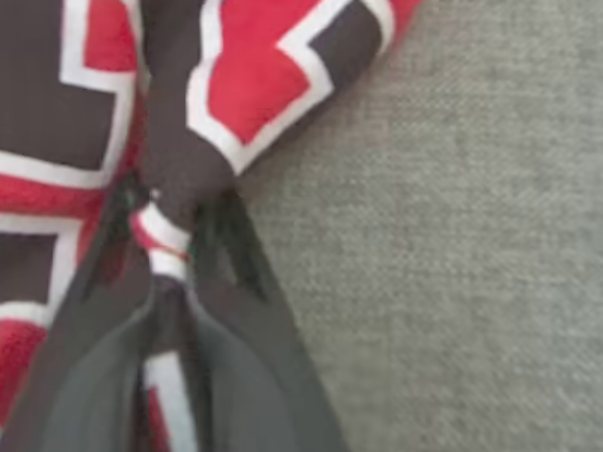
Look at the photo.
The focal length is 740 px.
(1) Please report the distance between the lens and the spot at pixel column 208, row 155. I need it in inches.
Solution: It's 3.3 in away.
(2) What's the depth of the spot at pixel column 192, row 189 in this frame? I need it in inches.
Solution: 3.3 in from the camera.
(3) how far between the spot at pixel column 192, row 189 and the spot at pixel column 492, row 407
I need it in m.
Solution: Roughly 0.042 m.
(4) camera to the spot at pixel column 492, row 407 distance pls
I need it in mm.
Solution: I'd say 91 mm.
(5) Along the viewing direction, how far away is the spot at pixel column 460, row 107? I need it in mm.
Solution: Close to 104 mm.
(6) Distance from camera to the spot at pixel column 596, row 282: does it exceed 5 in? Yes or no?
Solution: No
